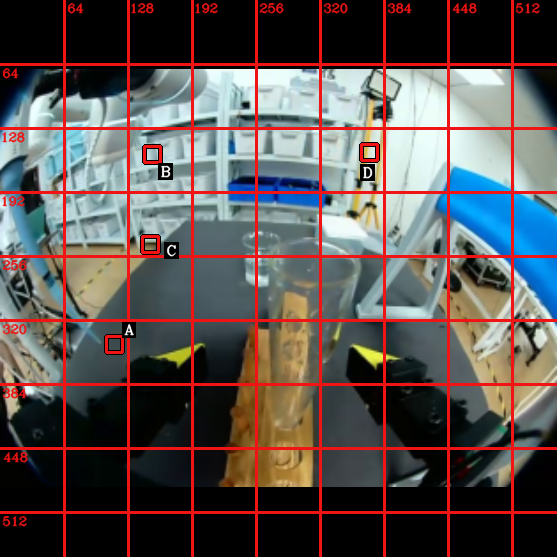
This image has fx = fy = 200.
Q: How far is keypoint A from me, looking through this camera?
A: approx. 0.22 meters
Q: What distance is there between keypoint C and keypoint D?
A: approx. 2.76 meters
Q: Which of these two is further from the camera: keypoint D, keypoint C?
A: keypoint C
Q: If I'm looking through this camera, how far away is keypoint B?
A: approx. 1.43 meters
